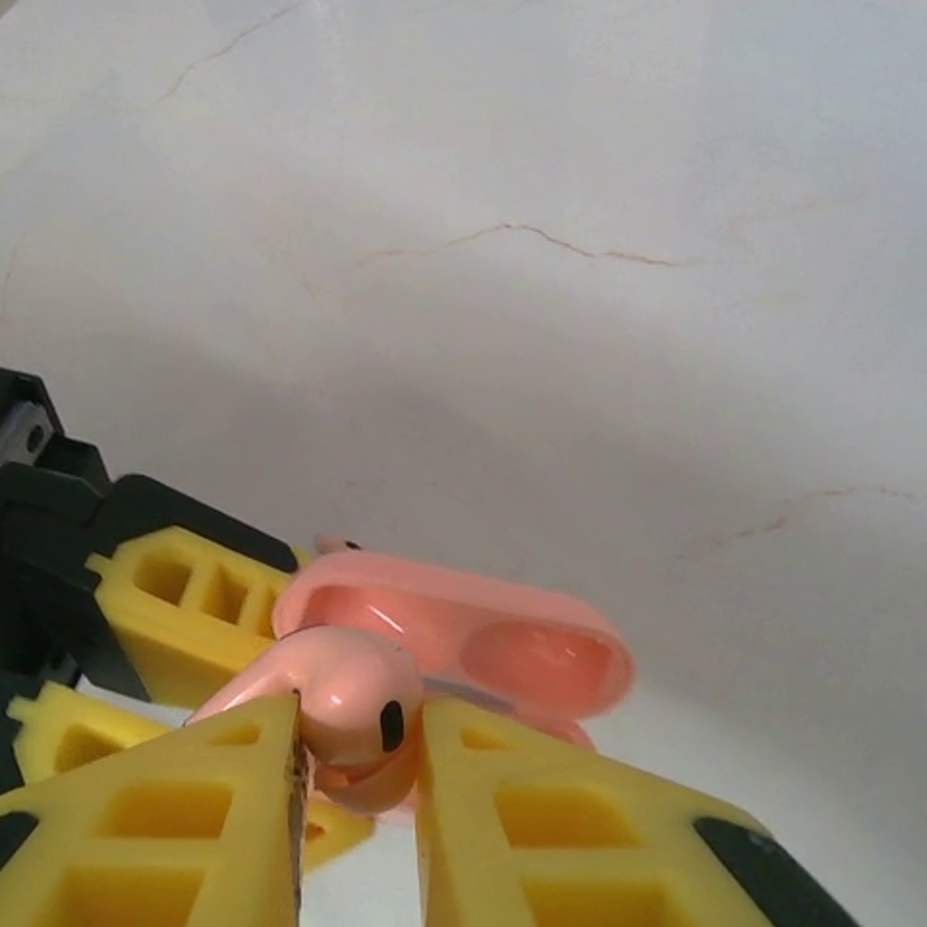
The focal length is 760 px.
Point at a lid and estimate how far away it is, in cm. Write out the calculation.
Position in the image: (530, 651)
Opposite edges: (298, 573), (629, 687)
Apparent size = √((629 - 298)² + (687 - 573)²) = 350 px
Actual size ≈ 5.9 cm
Depth = focal length · actual size / apparent size = 760 · 5.9 / 350 = 12.8 cm
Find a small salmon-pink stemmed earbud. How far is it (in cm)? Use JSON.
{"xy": [358, 680], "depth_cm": 8.3}
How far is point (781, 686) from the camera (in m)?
0.223
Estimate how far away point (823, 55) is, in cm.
31.2
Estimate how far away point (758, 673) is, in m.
0.226
